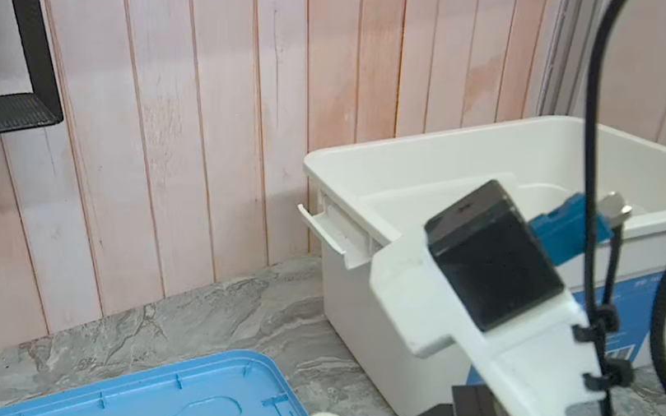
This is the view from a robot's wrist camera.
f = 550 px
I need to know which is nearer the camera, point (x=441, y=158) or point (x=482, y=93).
Point (x=441, y=158) is in front.
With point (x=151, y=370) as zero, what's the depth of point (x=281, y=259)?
It's 9.4 inches farther away.
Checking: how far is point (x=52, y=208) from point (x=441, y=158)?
approx 16.5 inches
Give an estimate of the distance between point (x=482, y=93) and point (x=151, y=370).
Around 23.8 inches, point to point.
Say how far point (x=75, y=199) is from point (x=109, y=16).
About 6.8 inches apart.
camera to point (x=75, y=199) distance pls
The camera is 21.7 inches from point (x=75, y=199).
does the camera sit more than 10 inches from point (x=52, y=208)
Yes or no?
Yes
